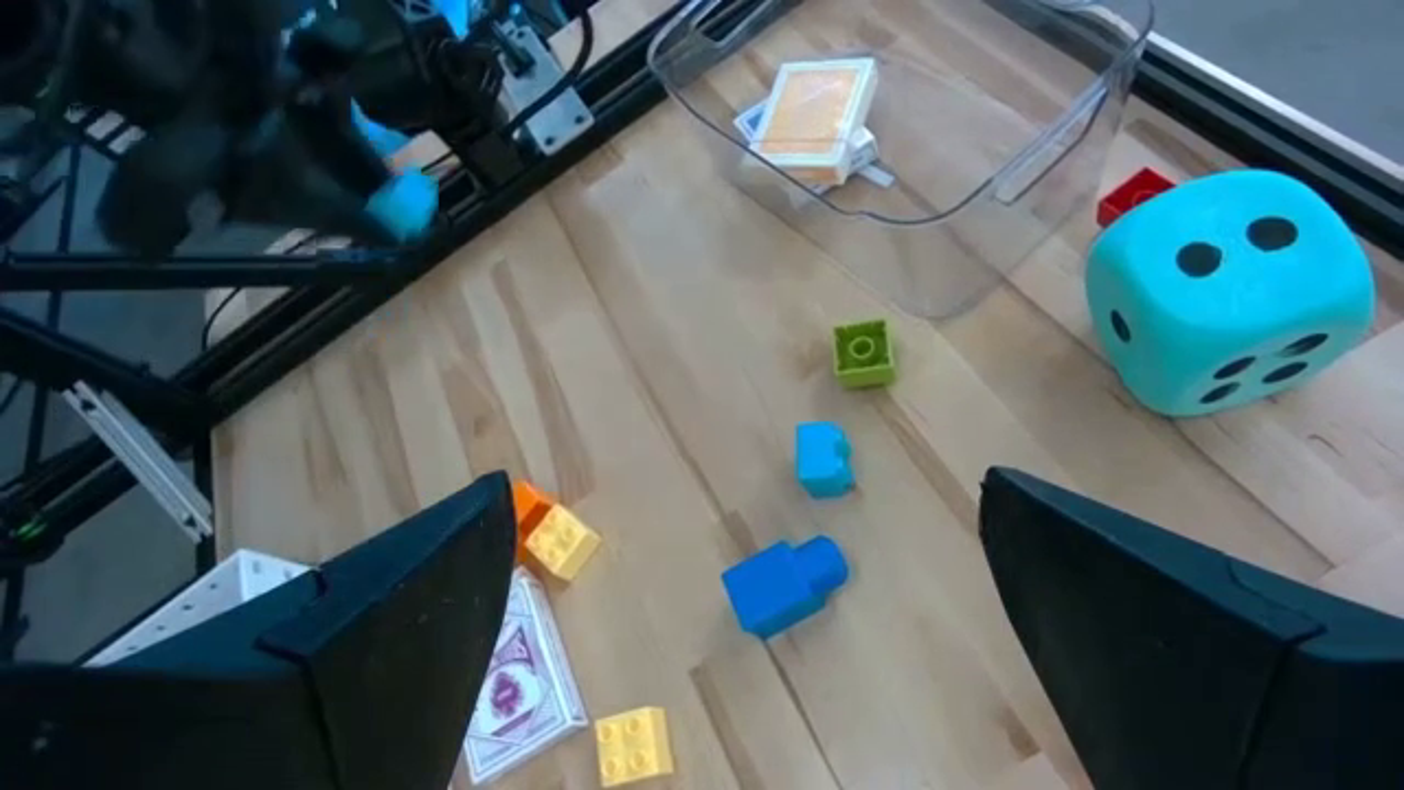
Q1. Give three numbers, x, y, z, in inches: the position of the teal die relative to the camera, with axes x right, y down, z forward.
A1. (8.4, -1.7, 11.2)

